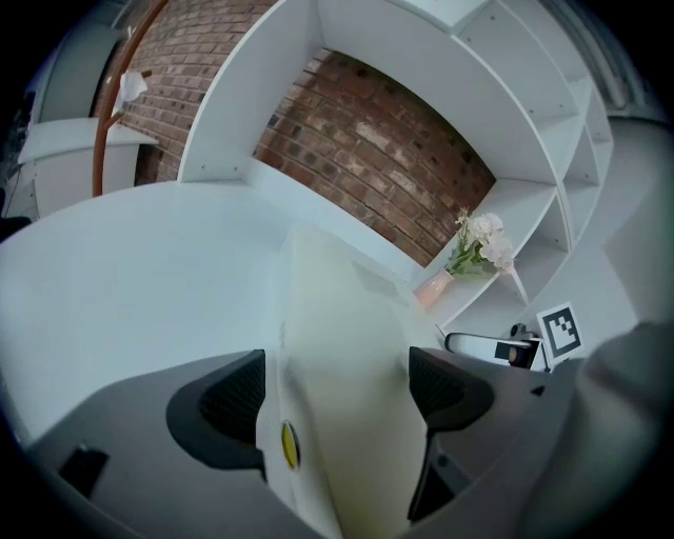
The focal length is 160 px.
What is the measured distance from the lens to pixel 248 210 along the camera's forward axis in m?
0.301

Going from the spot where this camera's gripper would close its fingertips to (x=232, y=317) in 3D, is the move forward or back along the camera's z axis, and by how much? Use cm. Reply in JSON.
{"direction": "forward", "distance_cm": 2.1}

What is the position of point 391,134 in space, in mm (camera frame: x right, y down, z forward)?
(167, -436, 402)

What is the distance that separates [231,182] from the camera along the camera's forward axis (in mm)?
356

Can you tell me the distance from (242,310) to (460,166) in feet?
2.376

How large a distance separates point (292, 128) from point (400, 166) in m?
0.378

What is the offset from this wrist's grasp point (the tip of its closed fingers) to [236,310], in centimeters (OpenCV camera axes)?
(-10.9, -1.4, 3.0)

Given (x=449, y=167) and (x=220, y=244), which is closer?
(x=220, y=244)

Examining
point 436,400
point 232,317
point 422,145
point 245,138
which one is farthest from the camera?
point 422,145

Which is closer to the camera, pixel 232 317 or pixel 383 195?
pixel 232 317

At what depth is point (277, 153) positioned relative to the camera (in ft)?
1.462

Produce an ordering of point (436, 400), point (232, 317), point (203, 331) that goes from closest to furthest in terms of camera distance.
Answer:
point (436, 400)
point (203, 331)
point (232, 317)

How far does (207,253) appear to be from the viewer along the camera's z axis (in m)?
0.164

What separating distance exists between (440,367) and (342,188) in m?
0.544

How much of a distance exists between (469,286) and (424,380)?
384 millimetres

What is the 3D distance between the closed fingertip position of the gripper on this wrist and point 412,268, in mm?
506

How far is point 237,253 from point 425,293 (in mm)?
405

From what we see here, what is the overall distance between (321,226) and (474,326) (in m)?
0.690

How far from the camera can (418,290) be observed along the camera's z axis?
0.389m

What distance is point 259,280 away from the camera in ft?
0.611

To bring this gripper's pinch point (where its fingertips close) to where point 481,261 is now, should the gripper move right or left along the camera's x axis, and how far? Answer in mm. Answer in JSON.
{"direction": "right", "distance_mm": 279}

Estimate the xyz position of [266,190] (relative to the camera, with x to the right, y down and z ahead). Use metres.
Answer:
(-0.221, -0.248, 0.434)

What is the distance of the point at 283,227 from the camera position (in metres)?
0.335

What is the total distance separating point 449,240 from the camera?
1.836ft

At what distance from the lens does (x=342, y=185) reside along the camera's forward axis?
0.495 metres

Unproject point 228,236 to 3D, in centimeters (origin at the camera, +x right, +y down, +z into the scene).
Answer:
(-16.6, -5.2, 20.8)

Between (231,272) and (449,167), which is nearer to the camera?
(231,272)
